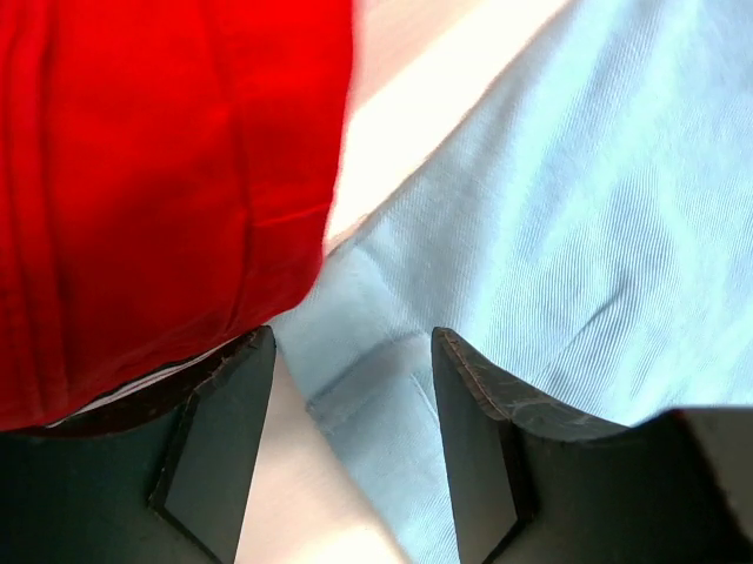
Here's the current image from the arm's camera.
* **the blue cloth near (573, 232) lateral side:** right
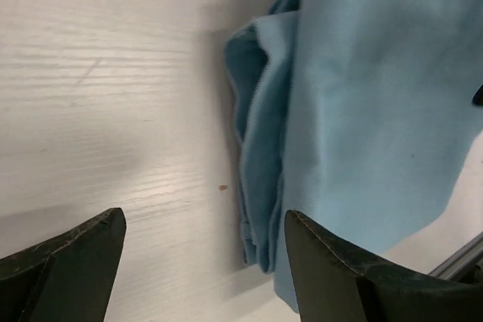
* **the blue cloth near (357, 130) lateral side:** right
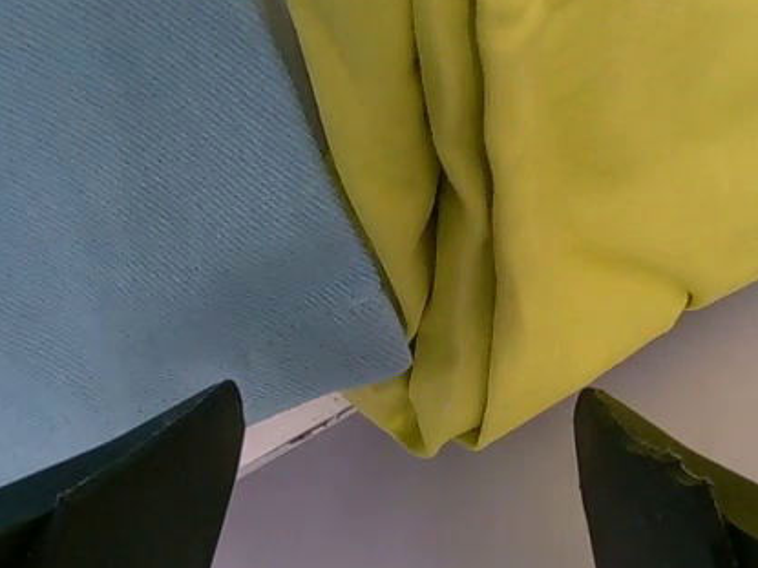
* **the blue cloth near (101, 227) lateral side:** left
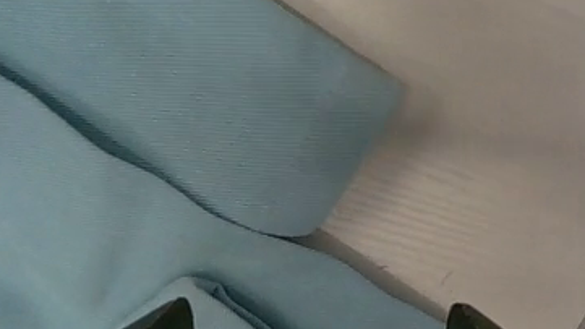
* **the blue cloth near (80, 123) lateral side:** left
